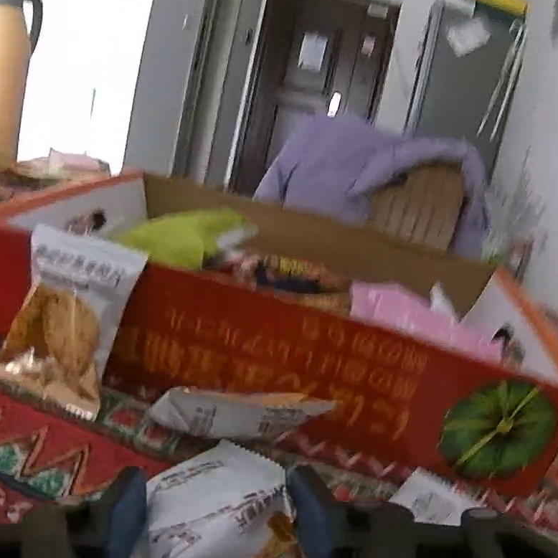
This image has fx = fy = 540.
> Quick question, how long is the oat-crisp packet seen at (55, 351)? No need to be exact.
0.08 m
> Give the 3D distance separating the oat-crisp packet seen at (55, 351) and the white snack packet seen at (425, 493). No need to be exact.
0.19 m
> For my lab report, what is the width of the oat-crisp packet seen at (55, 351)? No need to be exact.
0.05 m
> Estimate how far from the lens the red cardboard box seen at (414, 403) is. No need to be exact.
0.24 m
